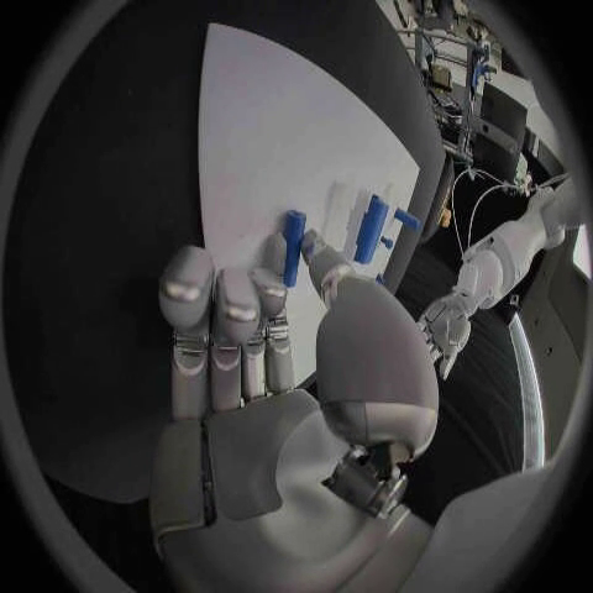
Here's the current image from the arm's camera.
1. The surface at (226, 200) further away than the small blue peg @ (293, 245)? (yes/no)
No
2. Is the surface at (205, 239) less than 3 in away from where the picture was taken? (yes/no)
No
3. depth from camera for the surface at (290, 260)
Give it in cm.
13.5 cm.
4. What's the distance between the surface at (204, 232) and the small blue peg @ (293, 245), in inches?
Straight line: 2.6 in.
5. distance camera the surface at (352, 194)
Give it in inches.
Somewhere near 6.3 in.
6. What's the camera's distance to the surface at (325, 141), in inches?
That's 4.3 in.
